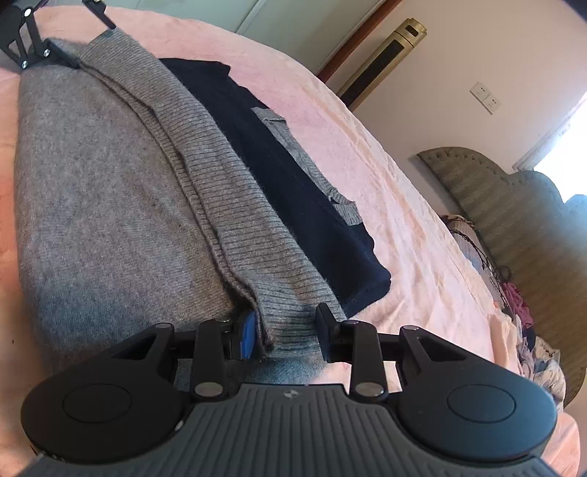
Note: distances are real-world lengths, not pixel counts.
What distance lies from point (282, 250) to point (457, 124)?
1406mm

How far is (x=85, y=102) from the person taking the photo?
164 mm

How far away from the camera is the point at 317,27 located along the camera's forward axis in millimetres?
1042

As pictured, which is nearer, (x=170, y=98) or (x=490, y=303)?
(x=170, y=98)

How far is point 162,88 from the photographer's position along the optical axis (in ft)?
0.61

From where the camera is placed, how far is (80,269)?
11.1 cm

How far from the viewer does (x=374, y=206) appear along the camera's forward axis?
0.40m

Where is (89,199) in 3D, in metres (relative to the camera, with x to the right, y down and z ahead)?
(-0.123, -0.029, 0.132)

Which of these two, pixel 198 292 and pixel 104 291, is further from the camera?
pixel 198 292

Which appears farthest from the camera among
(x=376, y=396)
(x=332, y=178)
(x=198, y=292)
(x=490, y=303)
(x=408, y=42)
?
(x=408, y=42)

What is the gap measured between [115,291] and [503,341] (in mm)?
601

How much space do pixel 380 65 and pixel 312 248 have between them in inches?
49.93

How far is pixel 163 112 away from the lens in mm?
190

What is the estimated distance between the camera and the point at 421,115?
3.888 ft

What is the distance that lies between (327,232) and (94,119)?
21.7 cm

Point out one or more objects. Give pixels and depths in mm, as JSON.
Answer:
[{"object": "gold tower fan", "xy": [388, 55], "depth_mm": 997}]

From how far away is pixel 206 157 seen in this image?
0.18 metres

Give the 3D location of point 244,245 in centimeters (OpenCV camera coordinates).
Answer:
(-2.7, 0.0, 15.8)
